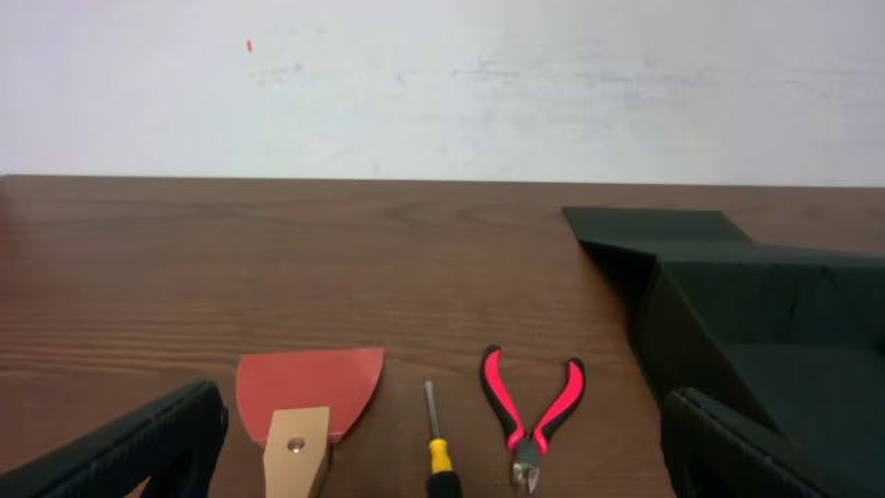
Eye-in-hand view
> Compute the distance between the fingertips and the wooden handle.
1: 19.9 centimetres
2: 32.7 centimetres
1: 19.9 centimetres
